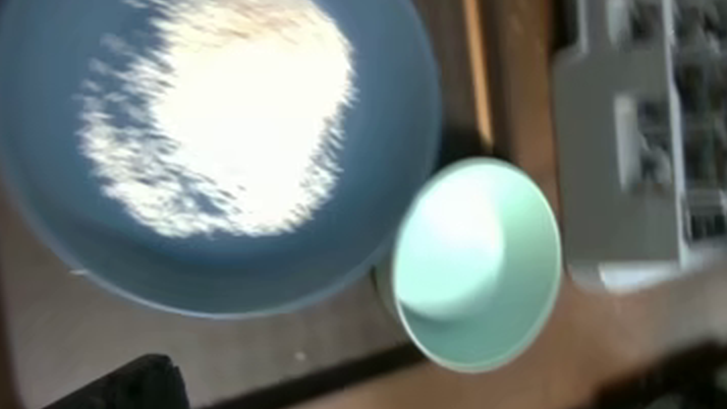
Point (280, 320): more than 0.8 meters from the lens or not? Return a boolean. False
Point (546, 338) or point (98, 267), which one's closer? Point (98, 267).
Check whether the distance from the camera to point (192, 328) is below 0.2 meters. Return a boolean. False
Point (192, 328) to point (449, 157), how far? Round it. Around 0.18 meters.
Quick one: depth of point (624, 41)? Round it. Around 0.41 meters.
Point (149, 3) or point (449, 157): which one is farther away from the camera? Point (449, 157).
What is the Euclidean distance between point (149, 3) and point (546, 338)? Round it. Around 0.33 meters.
